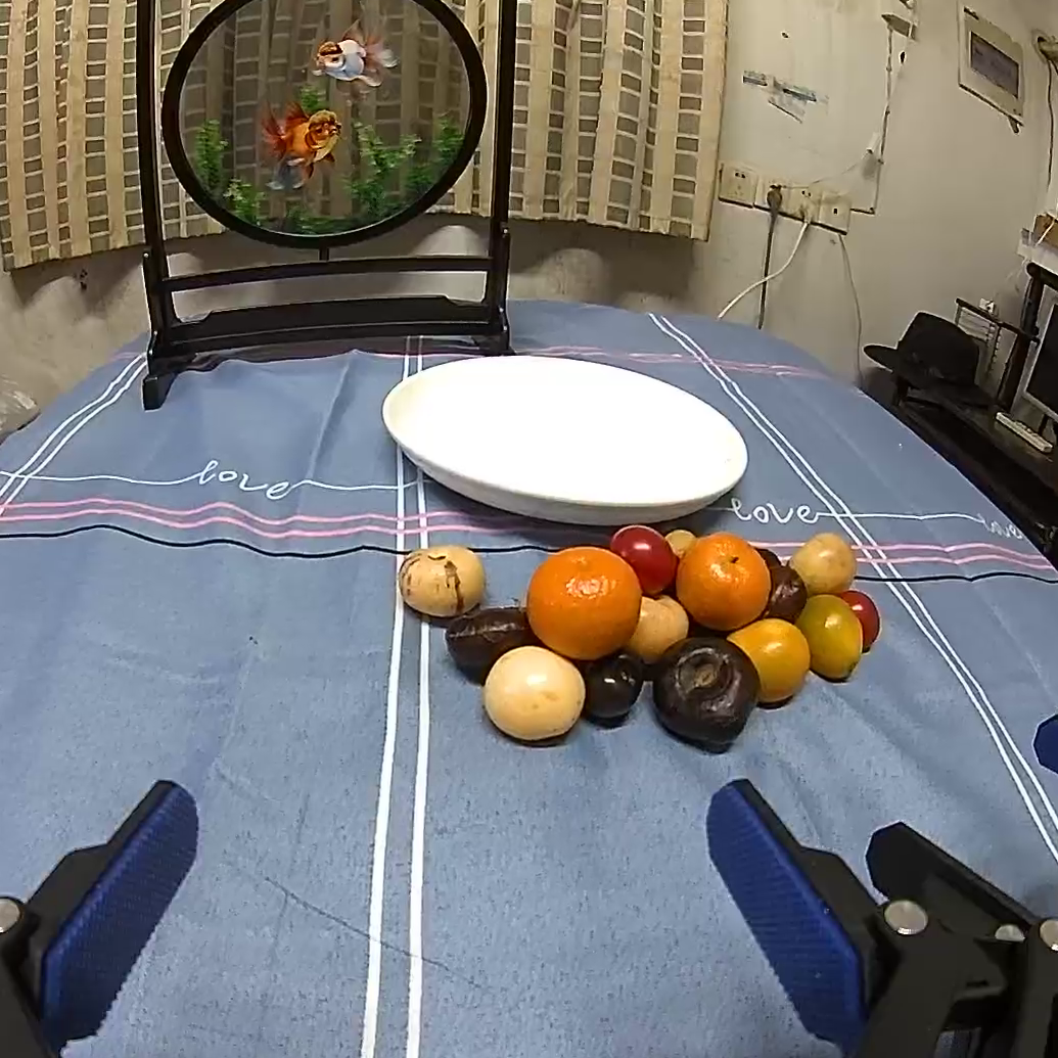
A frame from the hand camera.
Operator: Measuring how far the speckled cream fruit at [532, 691] is from the round yellow fruit at [833, 632], with the tape's end hooked on the speckled cream fruit at [532, 691], which way does the tape run across the photo: right or left?
Robot: Right
Operator: Does moving the round yellow fruit at [833, 632] a short way to the right in the image take it farther from the speckled cream fruit at [532, 691]?
Robot: Yes
Operator: If the hand sits mid-frame, which side of it, left or right, has less room to spare because of the pale fruit at [827, 567]?
Robot: Right
